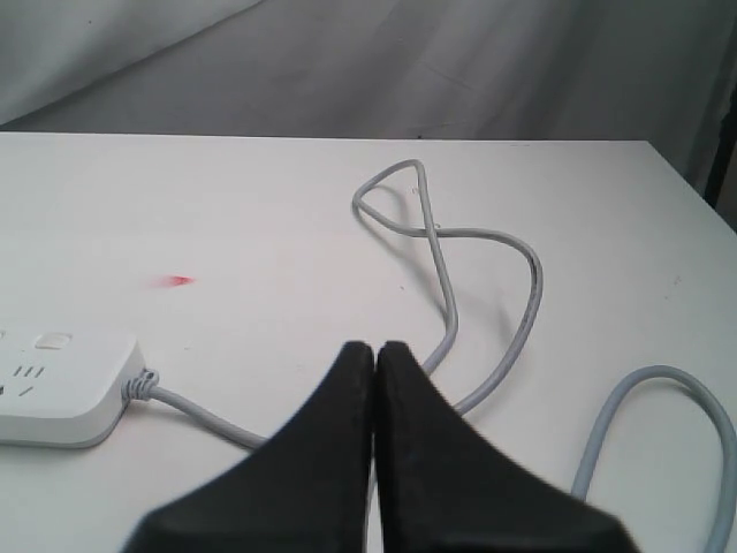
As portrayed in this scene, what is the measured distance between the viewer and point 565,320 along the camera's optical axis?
40.8cm

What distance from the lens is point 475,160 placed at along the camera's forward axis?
621 millimetres

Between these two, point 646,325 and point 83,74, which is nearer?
point 646,325

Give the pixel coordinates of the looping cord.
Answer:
(443,265)

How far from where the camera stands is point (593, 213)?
52.9 cm

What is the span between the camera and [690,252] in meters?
0.476

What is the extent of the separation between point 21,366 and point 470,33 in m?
0.767

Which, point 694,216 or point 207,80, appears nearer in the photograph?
point 694,216

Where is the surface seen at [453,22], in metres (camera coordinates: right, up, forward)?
(0.130, 0.347, 0.867)

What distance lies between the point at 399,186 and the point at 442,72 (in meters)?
0.409

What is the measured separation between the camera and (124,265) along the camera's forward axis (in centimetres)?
45.7

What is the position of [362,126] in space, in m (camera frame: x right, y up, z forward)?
(-0.009, 0.211, 0.957)

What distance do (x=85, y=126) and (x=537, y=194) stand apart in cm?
75.5

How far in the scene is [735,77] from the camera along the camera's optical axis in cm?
89.0

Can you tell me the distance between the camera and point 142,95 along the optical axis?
3.012ft

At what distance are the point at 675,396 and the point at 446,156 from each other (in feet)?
1.168

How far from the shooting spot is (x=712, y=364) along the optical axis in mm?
374

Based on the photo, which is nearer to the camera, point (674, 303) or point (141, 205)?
point (674, 303)
